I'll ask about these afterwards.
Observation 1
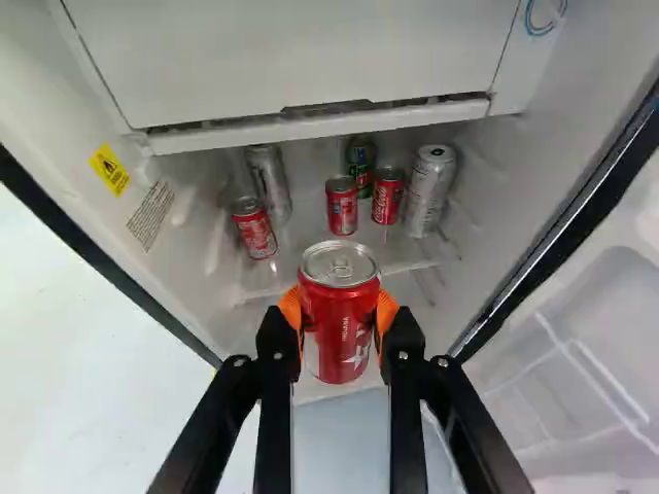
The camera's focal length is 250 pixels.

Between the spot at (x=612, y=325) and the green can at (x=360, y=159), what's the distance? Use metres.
0.401 metres.
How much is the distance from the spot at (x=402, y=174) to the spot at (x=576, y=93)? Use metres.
0.255 metres.
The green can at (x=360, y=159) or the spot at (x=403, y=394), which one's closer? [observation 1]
The spot at (x=403, y=394).
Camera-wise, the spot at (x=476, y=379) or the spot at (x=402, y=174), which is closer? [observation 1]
The spot at (x=476, y=379).
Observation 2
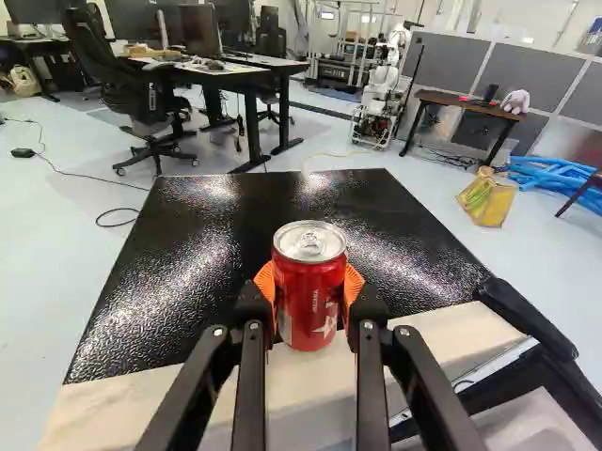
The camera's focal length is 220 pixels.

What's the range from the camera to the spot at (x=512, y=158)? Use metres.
2.574 metres.
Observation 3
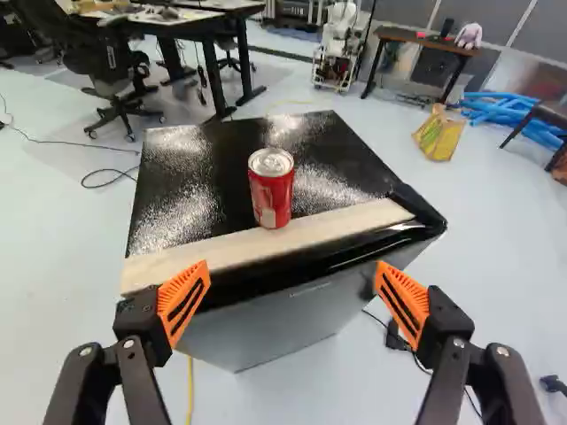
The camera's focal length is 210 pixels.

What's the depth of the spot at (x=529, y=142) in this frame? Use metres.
2.236 metres.
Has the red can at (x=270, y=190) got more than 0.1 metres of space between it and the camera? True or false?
True.
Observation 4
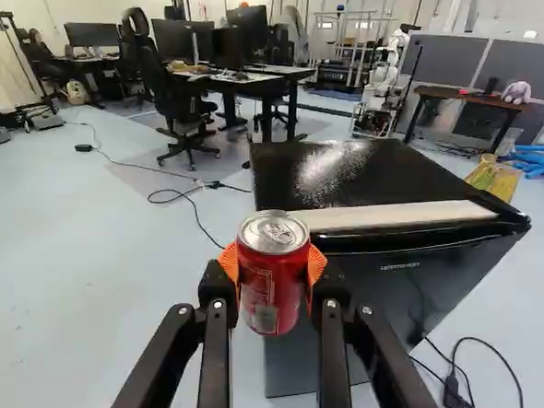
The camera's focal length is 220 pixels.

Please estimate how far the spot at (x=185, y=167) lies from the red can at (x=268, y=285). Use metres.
2.305 metres.
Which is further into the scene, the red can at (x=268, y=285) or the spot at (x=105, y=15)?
The spot at (x=105, y=15).
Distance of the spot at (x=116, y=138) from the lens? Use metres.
2.888 metres.
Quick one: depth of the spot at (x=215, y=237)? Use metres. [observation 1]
0.356 metres.
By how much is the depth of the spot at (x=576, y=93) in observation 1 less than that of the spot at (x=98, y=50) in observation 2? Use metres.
1.030 metres.
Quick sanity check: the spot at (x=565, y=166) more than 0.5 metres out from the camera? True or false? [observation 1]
False.
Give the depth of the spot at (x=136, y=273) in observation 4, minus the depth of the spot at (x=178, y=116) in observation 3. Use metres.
-0.902 metres.
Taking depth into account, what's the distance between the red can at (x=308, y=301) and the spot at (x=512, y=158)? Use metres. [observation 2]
3.504 metres.
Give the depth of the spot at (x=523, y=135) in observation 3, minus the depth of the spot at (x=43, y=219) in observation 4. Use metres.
0.749 metres.
